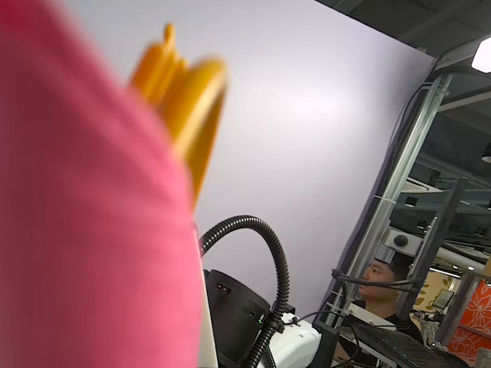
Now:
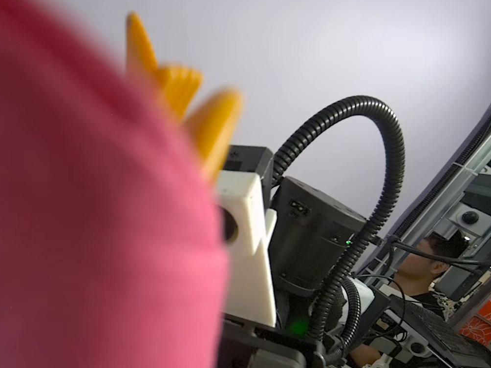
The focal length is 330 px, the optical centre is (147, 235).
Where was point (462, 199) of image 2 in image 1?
[391, 225]
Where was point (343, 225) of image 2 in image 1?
moved
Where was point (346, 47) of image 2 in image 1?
[260, 117]
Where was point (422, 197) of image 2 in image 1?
[357, 229]
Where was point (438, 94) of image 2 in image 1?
[345, 143]
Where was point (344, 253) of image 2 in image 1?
moved
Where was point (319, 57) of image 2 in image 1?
[240, 128]
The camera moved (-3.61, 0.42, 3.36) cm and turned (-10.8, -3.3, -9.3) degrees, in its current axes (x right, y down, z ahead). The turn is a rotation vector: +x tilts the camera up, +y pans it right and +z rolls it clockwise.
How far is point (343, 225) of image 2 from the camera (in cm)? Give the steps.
Same point in image 1: it moved, so can't triangulate
Depth: about 19.9 cm
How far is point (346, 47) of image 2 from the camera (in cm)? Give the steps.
Same point in image 1: (260, 117)
Lens distortion: small, but non-square pixels can throw off triangulation
Depth: about 57.2 cm
